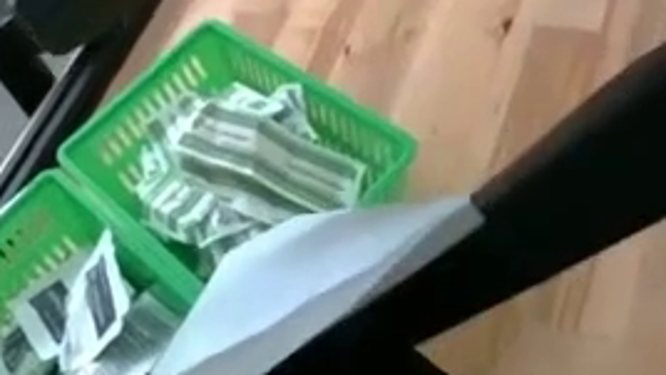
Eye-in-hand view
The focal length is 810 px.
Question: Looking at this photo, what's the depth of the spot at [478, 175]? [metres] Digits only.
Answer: 0.407

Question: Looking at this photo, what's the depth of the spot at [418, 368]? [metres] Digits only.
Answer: 0.081

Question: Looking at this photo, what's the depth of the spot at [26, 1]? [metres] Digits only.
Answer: 0.075

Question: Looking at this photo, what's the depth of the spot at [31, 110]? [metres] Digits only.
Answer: 0.534

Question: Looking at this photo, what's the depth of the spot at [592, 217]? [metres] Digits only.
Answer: 0.073

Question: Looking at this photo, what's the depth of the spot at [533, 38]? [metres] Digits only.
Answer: 0.448

